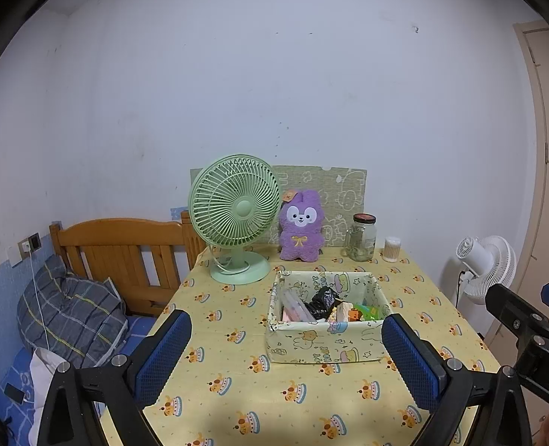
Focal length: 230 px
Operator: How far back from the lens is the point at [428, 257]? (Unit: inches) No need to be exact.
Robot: 31 inches, roughly.
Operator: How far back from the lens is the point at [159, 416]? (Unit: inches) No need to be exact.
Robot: 8 inches, roughly.
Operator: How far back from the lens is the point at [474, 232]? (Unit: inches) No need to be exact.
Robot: 29 inches, roughly.
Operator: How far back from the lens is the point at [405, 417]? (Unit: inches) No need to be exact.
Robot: 8 inches, roughly.
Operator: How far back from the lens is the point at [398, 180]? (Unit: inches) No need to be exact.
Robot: 28 inches, roughly.
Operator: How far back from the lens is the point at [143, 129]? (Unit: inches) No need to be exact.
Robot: 27 inches, roughly.
